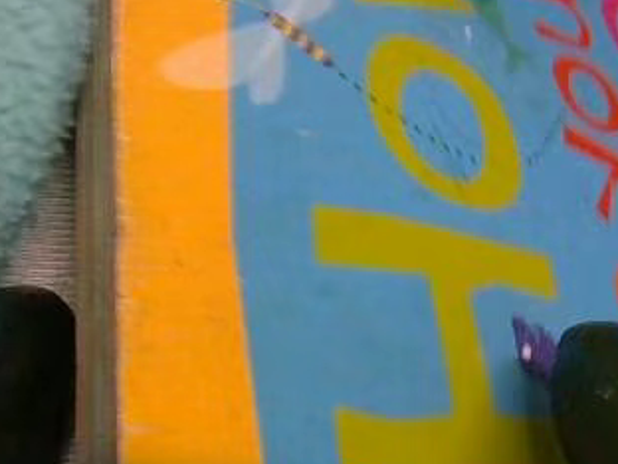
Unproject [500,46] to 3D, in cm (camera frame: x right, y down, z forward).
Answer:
(3.1, -3.0, 13.5)

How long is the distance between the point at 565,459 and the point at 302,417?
39mm

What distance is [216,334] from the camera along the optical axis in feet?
0.271

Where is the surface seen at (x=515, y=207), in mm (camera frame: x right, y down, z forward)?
(30, -3, 120)

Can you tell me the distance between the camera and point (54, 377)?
8.5cm

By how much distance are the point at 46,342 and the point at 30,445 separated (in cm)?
1.1

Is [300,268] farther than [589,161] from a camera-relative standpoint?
No

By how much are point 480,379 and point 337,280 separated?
23 millimetres

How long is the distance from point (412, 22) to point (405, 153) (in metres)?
0.025

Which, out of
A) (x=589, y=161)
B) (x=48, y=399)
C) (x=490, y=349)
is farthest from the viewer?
(x=589, y=161)

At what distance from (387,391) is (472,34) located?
0.066 meters

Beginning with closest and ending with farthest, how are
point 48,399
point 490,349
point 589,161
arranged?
point 48,399
point 490,349
point 589,161

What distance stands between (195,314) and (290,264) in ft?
0.046

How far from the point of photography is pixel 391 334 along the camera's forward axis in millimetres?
96

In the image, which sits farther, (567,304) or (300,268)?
(567,304)

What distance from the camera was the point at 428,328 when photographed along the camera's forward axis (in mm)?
99

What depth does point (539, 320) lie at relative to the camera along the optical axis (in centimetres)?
11.2

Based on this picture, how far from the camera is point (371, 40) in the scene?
115 millimetres

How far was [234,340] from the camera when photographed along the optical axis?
8.4 centimetres

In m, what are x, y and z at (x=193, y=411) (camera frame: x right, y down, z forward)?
(-0.011, 0.018, 0.078)

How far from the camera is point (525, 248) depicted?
11.7 centimetres

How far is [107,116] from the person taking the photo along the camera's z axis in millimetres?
88

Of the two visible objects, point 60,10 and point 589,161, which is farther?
point 589,161
